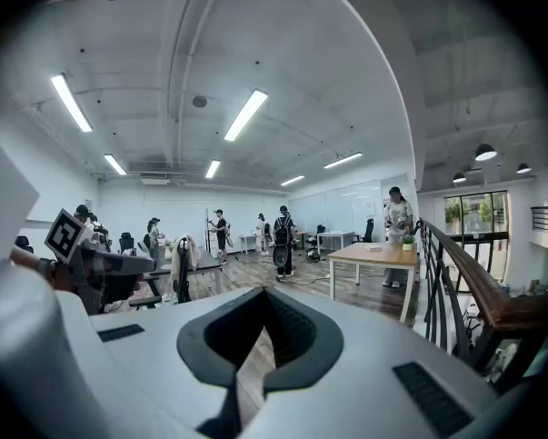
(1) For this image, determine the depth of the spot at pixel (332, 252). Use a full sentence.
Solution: The z-distance from the camera to the spot at pixel (332, 252) is 4.91 m.
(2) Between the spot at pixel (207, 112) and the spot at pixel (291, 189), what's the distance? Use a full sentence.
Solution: Going straight from the spot at pixel (207, 112) to the spot at pixel (291, 189) covers 5.31 m.
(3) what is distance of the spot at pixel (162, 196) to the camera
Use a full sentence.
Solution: In this image, the depth of the spot at pixel (162, 196) is roughly 4.17 m.
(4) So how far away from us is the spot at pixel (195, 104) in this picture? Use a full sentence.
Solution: The z-distance from the camera to the spot at pixel (195, 104) is 1.38 m.
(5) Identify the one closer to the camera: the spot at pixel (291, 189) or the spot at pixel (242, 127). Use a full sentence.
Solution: The nearer to the camera, of the spot at pixel (291, 189) and the spot at pixel (242, 127), is the spot at pixel (242, 127).
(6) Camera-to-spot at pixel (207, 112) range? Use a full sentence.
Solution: The distance from the camera to the spot at pixel (207, 112) comes out to 2.35 m.
